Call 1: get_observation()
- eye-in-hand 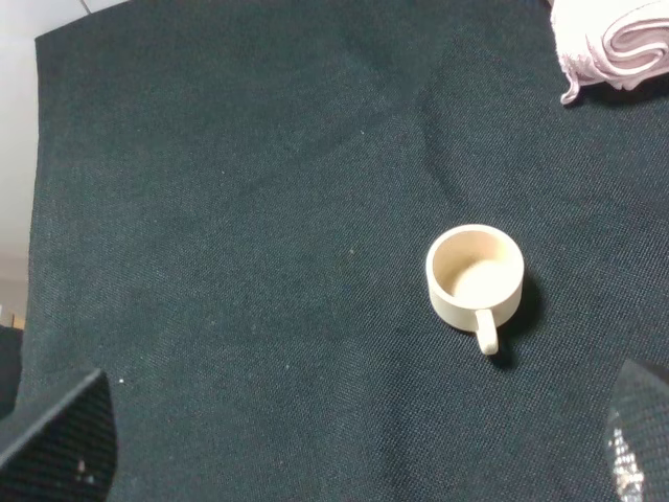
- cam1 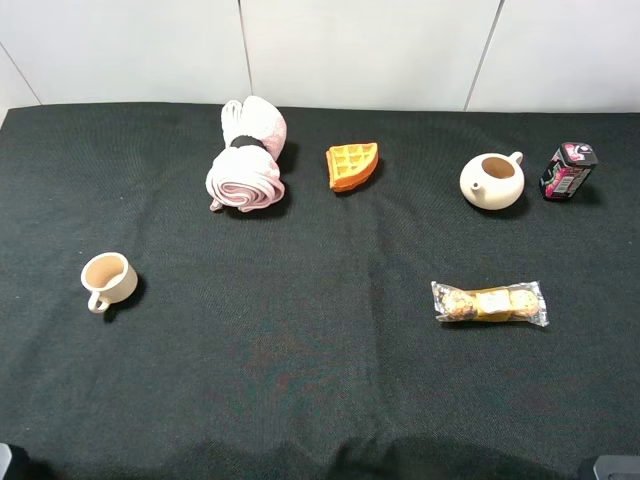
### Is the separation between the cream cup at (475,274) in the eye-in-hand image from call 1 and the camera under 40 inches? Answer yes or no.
yes

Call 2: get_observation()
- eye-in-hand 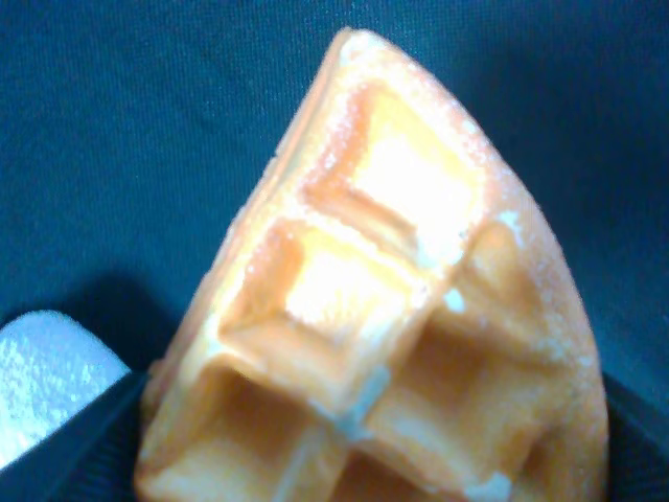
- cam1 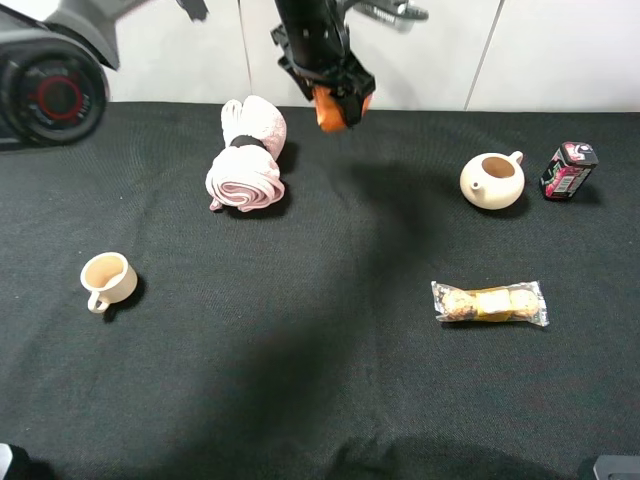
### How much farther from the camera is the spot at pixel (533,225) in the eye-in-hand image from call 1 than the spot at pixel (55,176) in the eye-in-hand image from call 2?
5.7 inches

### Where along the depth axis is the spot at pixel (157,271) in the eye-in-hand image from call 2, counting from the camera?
10.7 inches

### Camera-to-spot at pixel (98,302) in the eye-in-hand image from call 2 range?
10.7 inches

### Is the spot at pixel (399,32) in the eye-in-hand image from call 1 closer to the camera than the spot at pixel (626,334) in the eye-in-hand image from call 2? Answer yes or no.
no

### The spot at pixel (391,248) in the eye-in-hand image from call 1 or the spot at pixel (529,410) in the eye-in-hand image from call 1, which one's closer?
the spot at pixel (529,410) in the eye-in-hand image from call 1

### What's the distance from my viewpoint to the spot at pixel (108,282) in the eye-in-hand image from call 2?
10.7 inches

